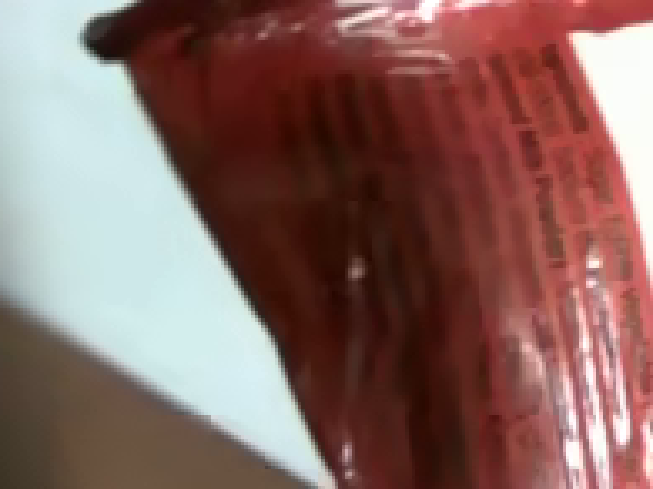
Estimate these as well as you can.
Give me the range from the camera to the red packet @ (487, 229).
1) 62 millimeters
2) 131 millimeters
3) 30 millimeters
1) 62 millimeters
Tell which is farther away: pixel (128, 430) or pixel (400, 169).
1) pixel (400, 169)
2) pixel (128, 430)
2) pixel (128, 430)
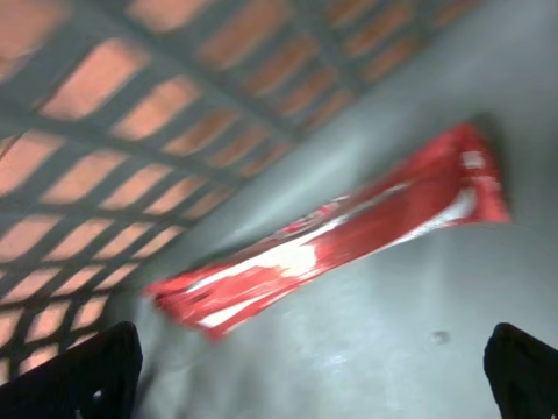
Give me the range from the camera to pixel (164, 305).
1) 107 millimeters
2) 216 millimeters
2) 216 millimeters
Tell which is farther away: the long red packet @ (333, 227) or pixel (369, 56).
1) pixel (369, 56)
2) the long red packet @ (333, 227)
2) the long red packet @ (333, 227)
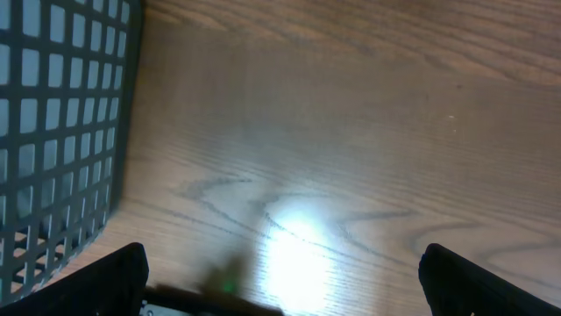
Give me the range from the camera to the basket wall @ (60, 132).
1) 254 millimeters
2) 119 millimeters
1) 254 millimeters
